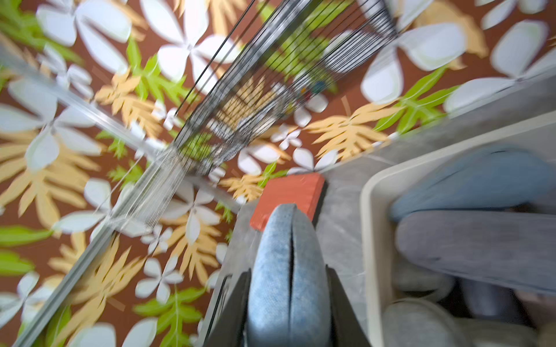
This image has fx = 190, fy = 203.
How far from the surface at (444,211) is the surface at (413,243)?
I get 4.8 cm.
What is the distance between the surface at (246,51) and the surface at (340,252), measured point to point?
About 47.3 cm apart.
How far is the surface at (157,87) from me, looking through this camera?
Somewhere near 56.9 cm.
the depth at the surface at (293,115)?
I'd say 56.3 cm.
